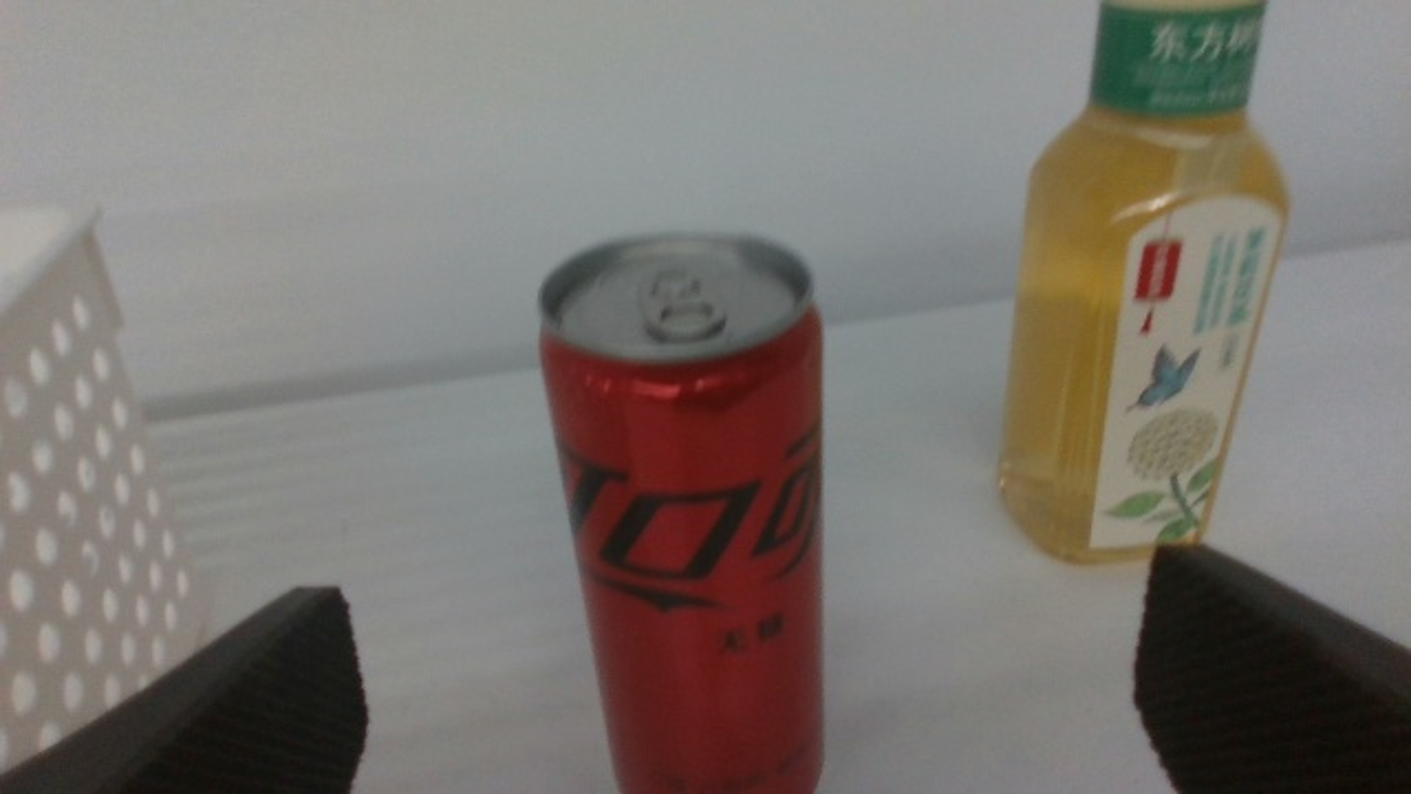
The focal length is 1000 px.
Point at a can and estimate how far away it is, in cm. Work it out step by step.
Position in the image: (688, 550)
Edges: (569, 518), (820, 511)
Size in the image = √((820 − 569)² + (518 − 511)²) = 251 px
Actual size ≈ 5.3 cm
Depth = focal length × actual size ÷ size in the image = 1000 × 5.3 ÷ 251 = 21.1 cm
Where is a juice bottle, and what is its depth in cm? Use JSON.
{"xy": [1147, 287], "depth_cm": 27.5}
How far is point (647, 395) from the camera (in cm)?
17.8
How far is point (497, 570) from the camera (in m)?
0.36
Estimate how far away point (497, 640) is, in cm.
32.8
